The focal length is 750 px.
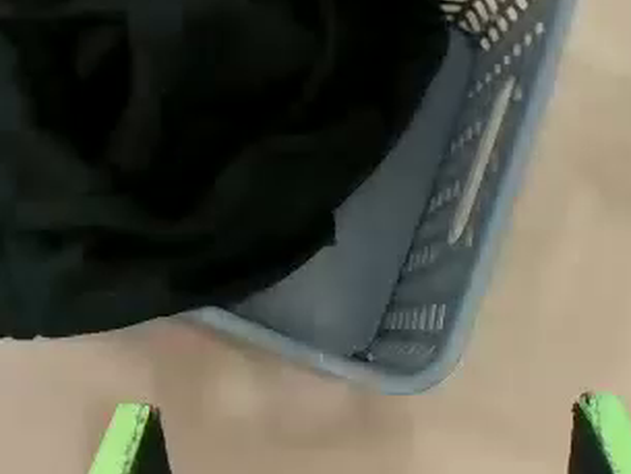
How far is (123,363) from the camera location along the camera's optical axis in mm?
370

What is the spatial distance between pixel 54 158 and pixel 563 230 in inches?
11.19

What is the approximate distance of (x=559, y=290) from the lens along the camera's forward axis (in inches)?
15.81

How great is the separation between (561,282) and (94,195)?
269 millimetres

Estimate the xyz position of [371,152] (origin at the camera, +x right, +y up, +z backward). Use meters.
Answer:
(0.025, 0.038, -0.335)

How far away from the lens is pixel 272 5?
1.005 feet

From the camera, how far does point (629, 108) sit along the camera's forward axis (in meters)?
0.426

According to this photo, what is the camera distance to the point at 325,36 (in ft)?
1.019

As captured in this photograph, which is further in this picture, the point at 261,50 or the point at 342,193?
the point at 342,193

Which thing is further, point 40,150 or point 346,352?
point 346,352

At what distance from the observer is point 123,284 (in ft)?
0.784

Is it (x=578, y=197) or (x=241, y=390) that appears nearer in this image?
(x=241, y=390)

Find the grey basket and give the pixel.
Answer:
(456, 145)

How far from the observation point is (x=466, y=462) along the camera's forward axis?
1.247 ft

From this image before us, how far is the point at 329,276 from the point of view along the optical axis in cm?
38.6

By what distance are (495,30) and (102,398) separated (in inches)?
11.11

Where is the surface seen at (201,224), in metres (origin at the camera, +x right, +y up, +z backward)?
(-0.040, 0.004, -0.259)

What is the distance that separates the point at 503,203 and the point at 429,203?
0.124 metres
